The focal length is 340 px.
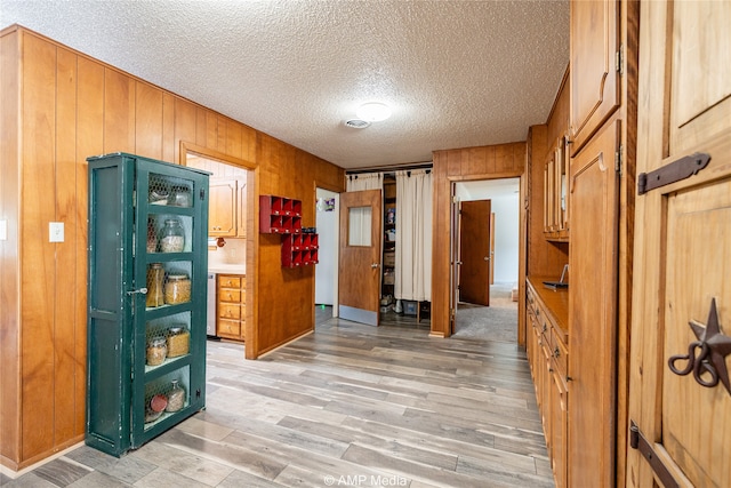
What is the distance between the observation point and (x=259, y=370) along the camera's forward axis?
3.29 m

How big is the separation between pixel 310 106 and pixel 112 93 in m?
1.41

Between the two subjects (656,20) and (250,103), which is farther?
(250,103)

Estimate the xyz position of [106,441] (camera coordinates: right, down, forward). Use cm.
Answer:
(-156, 119, 204)

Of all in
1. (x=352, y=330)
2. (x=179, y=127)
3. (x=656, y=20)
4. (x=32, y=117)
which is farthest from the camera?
(x=352, y=330)

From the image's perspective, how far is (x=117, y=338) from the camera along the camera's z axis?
6.60 feet

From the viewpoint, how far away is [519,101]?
9.30 ft

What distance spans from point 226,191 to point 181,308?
245 centimetres

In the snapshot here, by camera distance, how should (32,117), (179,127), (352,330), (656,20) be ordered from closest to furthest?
(656,20) → (32,117) → (179,127) → (352,330)

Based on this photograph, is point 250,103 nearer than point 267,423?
No

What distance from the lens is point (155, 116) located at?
2541 millimetres

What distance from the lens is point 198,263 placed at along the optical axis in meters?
2.45

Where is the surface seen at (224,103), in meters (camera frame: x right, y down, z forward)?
(-1.21, -1.20, 2.88)

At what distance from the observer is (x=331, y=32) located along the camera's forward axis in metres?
1.91

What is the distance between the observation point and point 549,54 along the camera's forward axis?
83.7 inches

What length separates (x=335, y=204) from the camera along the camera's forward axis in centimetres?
578

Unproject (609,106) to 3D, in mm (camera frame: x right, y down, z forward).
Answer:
(621, -349, 858)

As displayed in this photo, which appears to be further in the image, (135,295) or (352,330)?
(352,330)

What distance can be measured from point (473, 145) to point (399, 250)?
2.07 m

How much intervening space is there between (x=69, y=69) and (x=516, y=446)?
11.8 ft

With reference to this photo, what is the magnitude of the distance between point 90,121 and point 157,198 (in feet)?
1.99

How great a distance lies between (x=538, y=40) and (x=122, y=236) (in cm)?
270

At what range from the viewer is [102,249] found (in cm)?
209
